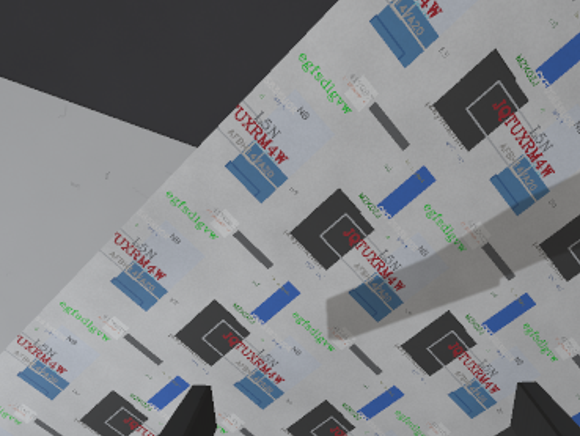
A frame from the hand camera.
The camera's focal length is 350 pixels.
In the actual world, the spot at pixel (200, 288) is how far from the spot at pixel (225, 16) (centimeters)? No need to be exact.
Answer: roughly 10 centimeters
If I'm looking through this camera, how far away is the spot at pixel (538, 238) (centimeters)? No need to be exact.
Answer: roughly 12 centimeters
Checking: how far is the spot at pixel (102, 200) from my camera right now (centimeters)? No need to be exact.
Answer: roughly 14 centimeters
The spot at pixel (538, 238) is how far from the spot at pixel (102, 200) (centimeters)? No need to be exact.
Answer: roughly 16 centimeters
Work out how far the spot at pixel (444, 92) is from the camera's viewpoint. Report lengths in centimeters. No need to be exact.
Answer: roughly 12 centimeters
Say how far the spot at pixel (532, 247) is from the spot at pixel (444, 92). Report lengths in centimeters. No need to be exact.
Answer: roughly 7 centimeters
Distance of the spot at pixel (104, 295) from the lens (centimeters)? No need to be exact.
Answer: roughly 15 centimeters
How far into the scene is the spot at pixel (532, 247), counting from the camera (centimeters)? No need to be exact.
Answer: roughly 12 centimeters
